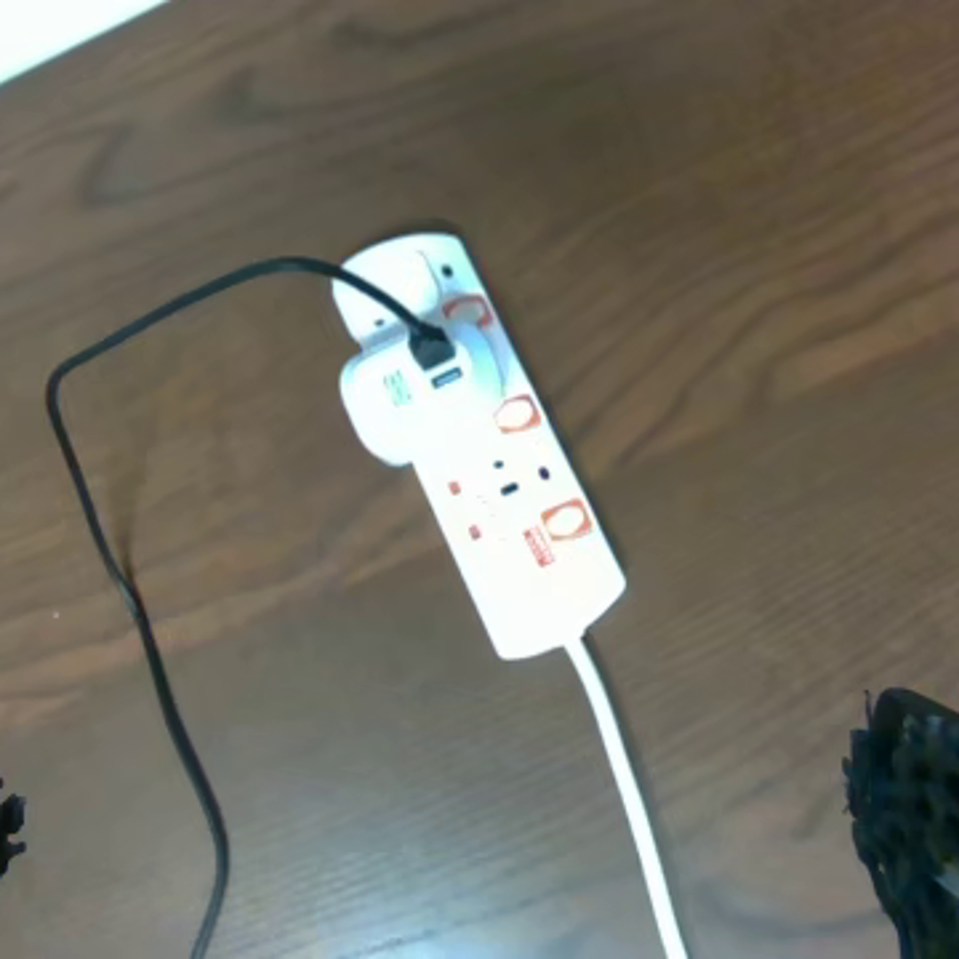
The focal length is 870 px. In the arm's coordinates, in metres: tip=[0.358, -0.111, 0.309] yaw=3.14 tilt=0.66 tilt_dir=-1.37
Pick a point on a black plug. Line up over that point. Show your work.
Black plug: at (422, 339)
Spot straight below the gripper: (498, 694)
Gap right in the picture ≈ -0.027 m
Gap up in the picture ≈ 0.149 m
Picture right, in the arm's axes = (cos(yaw), sin(yaw)) = (cos(3.14), sin(3.14)) = (-1.000, 0.002)
Picture up, in the arm's axes = (-sin(yaw), cos(yaw)) = (-0.002, -1.000)
Move = gap right × picture right + gap up × picture up = -0.027 × (-1.000, 0.002) + 0.149 × (-0.002, -1.000) = (0.027, -0.149) m
Target = tip + move = (0.358, -0.111) + (0.027, -0.149) = (0.385, -0.260) m
Distance to move = √(0.027² + (-0.149)²) = 0.151 m
Lined up before moving (within 0.02 m)? 0.151 ≥ 0.02, so no
